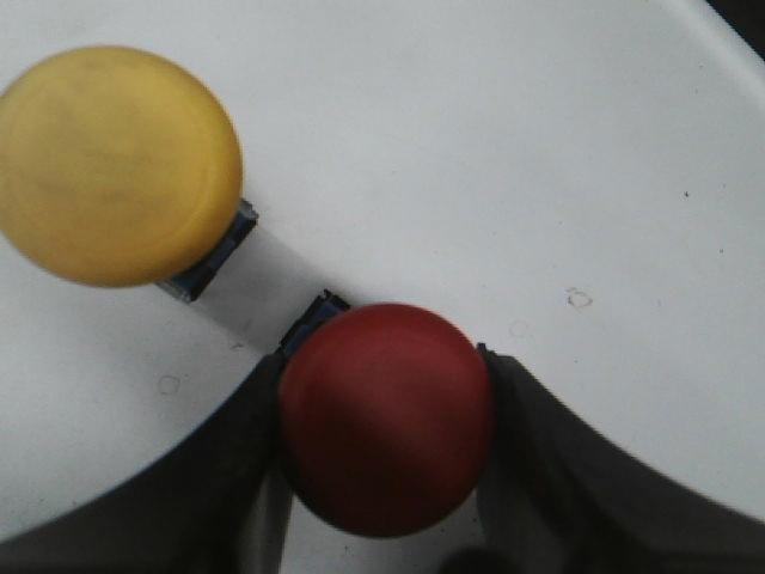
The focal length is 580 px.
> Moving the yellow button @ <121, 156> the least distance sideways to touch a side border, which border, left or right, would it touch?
Left.
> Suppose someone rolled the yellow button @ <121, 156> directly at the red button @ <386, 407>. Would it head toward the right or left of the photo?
Right.
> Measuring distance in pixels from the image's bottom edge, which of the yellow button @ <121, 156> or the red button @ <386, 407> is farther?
The yellow button.
